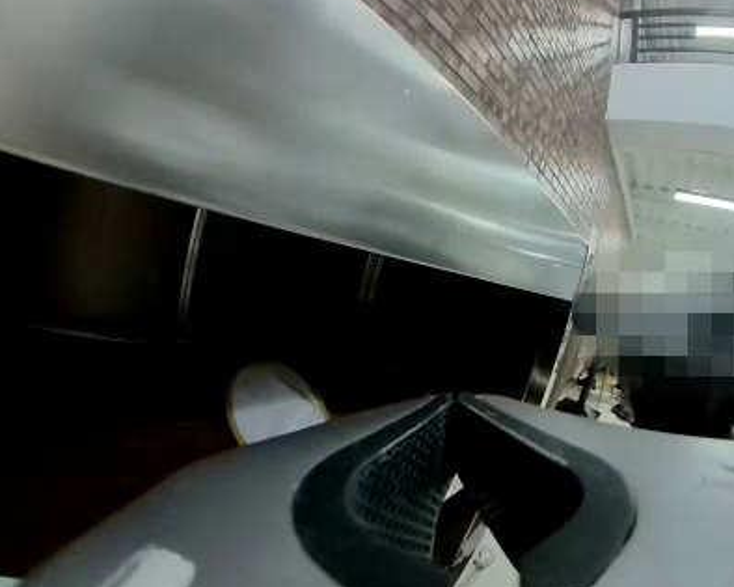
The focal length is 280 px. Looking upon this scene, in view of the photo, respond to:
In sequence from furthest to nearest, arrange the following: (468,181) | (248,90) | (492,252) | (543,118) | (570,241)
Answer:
1. (543,118)
2. (570,241)
3. (492,252)
4. (468,181)
5. (248,90)

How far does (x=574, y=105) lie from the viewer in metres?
1.12

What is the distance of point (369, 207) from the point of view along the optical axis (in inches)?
3.92

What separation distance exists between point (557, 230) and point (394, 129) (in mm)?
204

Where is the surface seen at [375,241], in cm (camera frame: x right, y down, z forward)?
(0.3, -1.9, 10.5)

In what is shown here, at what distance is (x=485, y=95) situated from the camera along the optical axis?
738 mm

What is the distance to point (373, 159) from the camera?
0.308ft

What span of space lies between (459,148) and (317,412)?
1.078 ft

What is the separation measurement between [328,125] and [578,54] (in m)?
2.07

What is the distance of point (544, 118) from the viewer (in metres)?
0.97

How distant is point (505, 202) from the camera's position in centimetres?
14.8

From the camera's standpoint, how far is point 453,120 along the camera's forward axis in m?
0.11

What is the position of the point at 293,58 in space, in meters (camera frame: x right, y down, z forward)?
(-0.026, -0.066, 0.068)

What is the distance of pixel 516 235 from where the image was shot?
6.58 inches

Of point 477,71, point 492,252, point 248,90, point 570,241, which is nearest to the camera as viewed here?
point 248,90

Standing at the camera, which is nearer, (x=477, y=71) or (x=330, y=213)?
(x=330, y=213)

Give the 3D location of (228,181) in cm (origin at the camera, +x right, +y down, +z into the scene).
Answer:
(-3.9, -2.9, 7.3)

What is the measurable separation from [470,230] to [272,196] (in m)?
0.10

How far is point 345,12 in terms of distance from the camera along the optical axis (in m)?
0.07

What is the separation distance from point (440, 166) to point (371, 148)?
0.119 feet

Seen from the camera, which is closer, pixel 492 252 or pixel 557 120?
pixel 492 252

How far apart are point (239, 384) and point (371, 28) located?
0.38m

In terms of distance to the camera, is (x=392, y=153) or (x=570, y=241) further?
(x=570, y=241)
